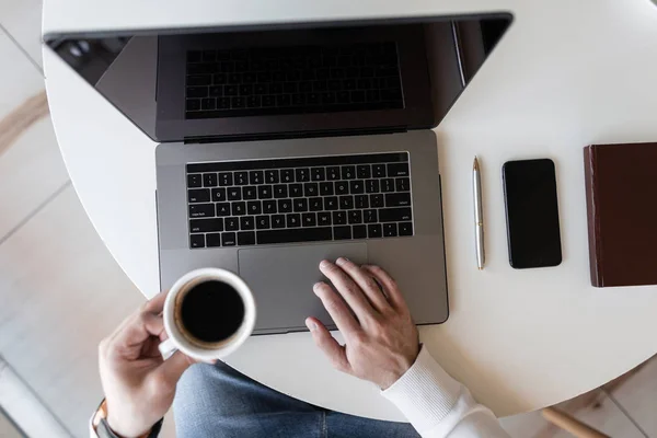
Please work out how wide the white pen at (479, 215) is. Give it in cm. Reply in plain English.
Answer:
Close to 1cm.
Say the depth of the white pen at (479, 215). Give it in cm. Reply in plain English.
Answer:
The white pen at (479, 215) sits about 99cm away.
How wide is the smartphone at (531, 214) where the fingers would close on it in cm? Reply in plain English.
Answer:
Around 6cm, I'd say.
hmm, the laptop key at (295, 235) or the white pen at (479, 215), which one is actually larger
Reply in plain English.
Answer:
The bigger one is the white pen.
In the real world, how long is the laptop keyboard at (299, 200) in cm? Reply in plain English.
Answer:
27cm.
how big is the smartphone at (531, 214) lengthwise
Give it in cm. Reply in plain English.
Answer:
13cm, roughly.
